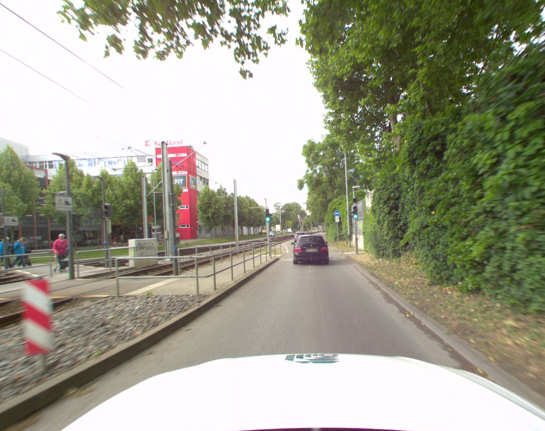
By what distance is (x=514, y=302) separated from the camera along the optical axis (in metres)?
4.08

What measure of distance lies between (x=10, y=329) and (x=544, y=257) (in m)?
8.35

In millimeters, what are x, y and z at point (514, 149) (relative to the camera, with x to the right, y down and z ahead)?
(2923, -783, 3651)

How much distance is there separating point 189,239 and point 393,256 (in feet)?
237

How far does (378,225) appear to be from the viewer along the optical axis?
14.1 metres

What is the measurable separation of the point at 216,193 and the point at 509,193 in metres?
71.4

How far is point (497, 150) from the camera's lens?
394cm

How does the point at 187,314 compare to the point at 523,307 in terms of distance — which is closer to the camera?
the point at 523,307

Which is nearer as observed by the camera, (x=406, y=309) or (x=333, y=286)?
(x=406, y=309)

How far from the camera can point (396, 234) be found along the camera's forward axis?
12.6m

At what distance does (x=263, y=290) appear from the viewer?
8.73m

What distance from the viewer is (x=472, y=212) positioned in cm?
409

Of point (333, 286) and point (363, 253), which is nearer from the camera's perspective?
point (333, 286)

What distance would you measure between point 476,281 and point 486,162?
228 cm

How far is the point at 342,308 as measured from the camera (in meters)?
6.37

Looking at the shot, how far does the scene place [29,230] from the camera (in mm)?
49473

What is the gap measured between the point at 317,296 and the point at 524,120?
216 inches

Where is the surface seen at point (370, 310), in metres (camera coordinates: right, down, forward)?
(1.98, 1.88, 6.23)

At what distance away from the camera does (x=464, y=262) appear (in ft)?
17.4

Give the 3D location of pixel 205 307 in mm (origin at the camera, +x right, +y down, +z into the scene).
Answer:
(-1300, 1826, 6601)

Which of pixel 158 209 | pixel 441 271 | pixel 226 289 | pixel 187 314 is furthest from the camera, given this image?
pixel 158 209

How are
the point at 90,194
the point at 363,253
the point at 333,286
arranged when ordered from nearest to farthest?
1. the point at 333,286
2. the point at 363,253
3. the point at 90,194

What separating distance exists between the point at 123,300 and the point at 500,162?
7.80 meters
